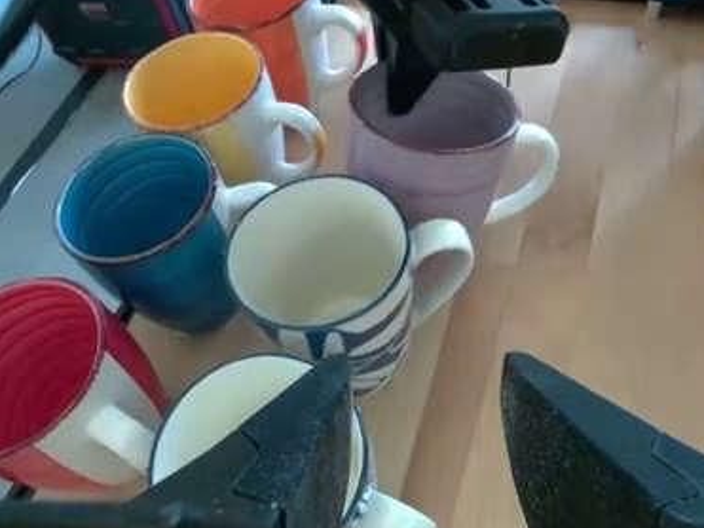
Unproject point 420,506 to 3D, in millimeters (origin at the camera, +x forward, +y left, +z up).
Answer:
(355, -40, -141)

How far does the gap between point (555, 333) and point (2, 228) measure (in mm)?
1751

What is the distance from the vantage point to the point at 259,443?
0.07 meters

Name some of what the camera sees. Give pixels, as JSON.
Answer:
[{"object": "dull purple mug", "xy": [441, 137]}]

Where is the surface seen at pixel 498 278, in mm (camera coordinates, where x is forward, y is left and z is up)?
(431, -103, -10)

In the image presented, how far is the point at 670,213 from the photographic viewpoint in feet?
1.43

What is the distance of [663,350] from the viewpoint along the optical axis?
383 mm

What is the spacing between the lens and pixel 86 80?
2071mm

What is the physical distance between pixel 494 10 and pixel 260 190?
157 millimetres

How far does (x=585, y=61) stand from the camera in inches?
21.13

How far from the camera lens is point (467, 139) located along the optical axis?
33.2cm

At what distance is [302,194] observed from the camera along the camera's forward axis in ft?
0.95

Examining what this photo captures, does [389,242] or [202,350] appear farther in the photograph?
[202,350]

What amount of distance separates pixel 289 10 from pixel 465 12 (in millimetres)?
192

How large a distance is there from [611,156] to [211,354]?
1.099 ft

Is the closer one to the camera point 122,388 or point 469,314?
point 122,388

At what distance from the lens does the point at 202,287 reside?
1.108 feet
